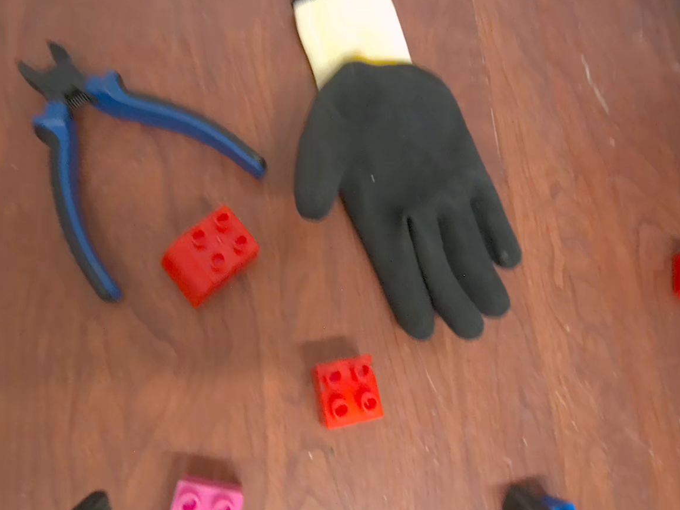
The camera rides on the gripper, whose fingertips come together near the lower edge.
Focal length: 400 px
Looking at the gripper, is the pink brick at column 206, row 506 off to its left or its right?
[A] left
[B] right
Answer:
[A] left
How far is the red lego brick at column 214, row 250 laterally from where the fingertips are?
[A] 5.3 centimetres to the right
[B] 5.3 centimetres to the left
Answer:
[B] 5.3 centimetres to the left
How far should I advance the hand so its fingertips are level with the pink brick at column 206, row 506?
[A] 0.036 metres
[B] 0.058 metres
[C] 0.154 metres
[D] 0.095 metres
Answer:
[B] 0.058 metres
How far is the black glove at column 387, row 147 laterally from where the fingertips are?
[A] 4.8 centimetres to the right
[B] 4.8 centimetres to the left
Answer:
[A] 4.8 centimetres to the right
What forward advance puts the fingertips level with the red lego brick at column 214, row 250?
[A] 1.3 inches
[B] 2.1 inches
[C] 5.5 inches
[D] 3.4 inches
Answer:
[C] 5.5 inches
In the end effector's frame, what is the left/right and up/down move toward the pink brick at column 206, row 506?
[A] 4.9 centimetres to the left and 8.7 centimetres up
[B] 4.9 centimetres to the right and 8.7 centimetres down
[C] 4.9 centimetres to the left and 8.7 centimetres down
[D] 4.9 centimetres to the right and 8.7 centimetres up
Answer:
[C] 4.9 centimetres to the left and 8.7 centimetres down
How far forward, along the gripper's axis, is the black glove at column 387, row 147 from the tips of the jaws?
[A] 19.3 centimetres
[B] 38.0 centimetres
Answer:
[A] 19.3 centimetres
